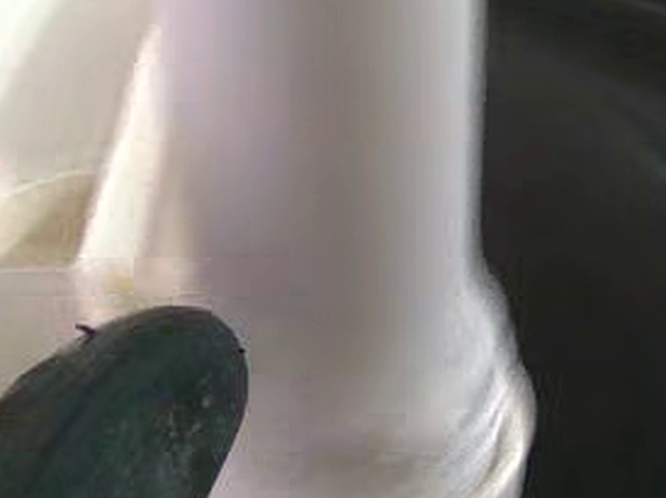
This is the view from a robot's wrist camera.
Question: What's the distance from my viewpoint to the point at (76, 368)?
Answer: About 8.2 cm.

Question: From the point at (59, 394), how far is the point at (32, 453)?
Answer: Around 0.8 cm, point to point.

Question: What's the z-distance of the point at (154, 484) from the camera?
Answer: Estimated at 7.9 cm.

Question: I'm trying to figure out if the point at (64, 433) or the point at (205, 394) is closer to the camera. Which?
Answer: The point at (64, 433) is the nearer one.

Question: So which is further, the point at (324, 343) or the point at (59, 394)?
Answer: It's the point at (324, 343).

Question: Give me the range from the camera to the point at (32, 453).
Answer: I'd estimate 7.0 cm.

